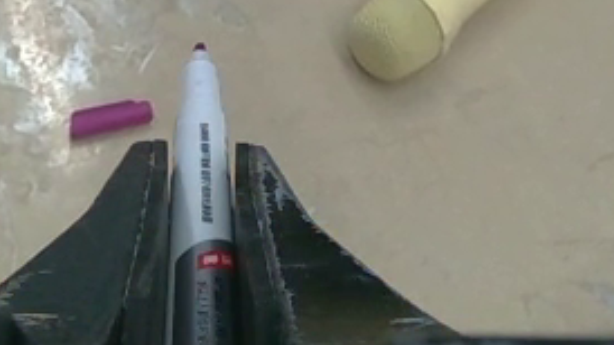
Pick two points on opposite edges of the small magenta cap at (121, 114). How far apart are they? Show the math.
True span ≈ 4.1 cm
Opposite edges: (70, 127), (151, 108)
Span in pixels = √((151 - 70)² + (127 - 108)²) = 83 px
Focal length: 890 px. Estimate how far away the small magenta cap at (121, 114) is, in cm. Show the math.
Depth = focal length · true span / span in pixels = 890 · 4.1 / 83 = 44.0 cm
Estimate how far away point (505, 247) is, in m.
0.450
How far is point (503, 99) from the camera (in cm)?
48.7
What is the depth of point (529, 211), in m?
0.461
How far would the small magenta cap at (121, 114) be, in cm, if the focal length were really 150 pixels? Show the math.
Depth = focal length · true span / span in pixels = 150 · 4.1 / 83 = 7.4 cm
